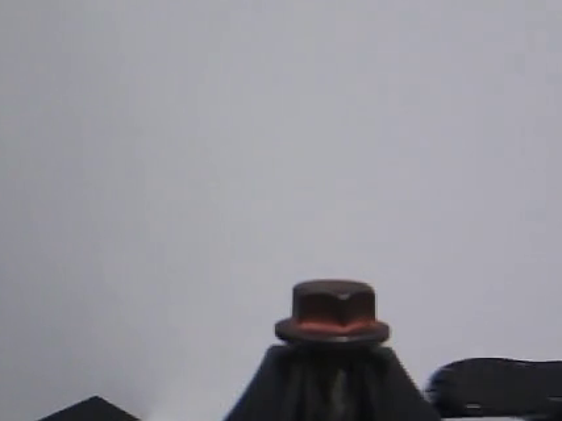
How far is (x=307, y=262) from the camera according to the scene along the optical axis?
27.55 inches

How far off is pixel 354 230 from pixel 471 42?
217 mm

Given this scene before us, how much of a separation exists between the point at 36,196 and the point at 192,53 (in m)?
0.277

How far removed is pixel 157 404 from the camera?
2.637ft

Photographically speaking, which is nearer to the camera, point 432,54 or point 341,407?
point 341,407

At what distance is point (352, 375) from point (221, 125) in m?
0.626

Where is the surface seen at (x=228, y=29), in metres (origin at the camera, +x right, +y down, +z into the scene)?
(-0.055, -0.191, 0.692)

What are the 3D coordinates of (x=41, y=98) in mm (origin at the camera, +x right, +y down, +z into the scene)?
(-283, -134, 794)

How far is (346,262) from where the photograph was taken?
683 millimetres

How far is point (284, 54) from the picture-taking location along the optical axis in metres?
0.672

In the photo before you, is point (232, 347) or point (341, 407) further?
point (232, 347)

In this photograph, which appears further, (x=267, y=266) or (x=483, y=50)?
(x=267, y=266)

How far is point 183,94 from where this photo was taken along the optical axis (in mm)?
723

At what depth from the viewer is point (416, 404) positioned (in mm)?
93

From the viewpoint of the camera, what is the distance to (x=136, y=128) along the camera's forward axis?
75.3 cm

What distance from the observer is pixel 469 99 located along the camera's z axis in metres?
0.610

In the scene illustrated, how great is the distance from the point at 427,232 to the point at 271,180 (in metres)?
0.174
